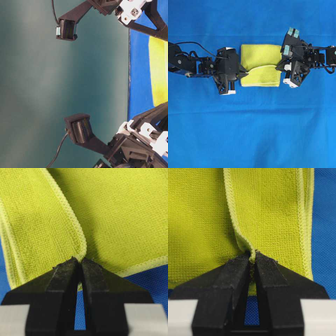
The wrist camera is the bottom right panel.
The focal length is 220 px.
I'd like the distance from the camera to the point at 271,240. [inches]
The depth of the point at 271,240 is 5.4 in.

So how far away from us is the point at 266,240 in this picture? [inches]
The range from the camera to the point at 266,240 is 5.4 in.

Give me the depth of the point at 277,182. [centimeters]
From the lens, the point at 277,182 is about 14.5 cm away.

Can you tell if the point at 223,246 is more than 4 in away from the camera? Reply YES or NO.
YES

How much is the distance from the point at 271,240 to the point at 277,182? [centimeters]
distance from the point at 271,240 to the point at 277,182 is roughly 3.9 cm

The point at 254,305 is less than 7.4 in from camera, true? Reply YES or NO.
YES

